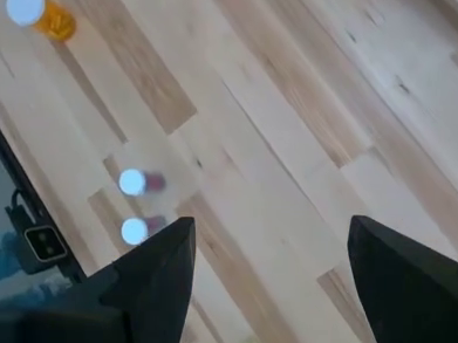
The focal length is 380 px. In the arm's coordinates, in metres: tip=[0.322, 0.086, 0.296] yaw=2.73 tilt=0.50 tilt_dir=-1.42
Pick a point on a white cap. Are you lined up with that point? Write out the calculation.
White cap: pixel (25, 4)
Where the gripper would land: (330, 203)
Gap right in the picture ~ -0.321 m
Gap up in the picture ~ 0.220 m
Picture right, in the arm's axes = (cos(yaw), sin(yaw)) = (cos(2.73), sin(2.73)) = (-0.916, 0.400)
Picture up, in the arm's axes = (-sin(yaw), cos(yaw)) = (-0.400, -0.916)
Move = gap right * picture right + gap up * picture up = -0.321 * (-0.916, 0.400) + 0.220 * (-0.400, -0.916) = (0.206, -0.330) m
Target = tip + move = (0.322, 0.086) + (0.206, -0.330) = (0.528, -0.244) m
Distance to move = sqrt(0.206**2 + (-0.330)**2) = 0.389 m
Lined up (within 0.02 m)? 0.389 >= 0.02, so no
